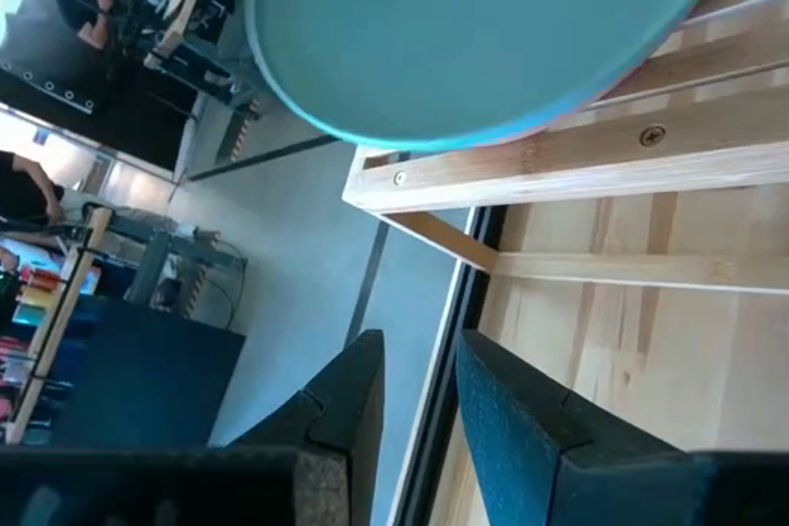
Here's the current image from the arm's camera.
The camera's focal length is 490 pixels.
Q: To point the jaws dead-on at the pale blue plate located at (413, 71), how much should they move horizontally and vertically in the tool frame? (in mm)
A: right 2 millimetres and up 63 millimetres
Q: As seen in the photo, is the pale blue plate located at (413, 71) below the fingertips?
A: no
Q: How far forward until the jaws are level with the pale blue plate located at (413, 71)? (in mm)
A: 108 millimetres
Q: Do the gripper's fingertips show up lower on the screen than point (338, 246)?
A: yes
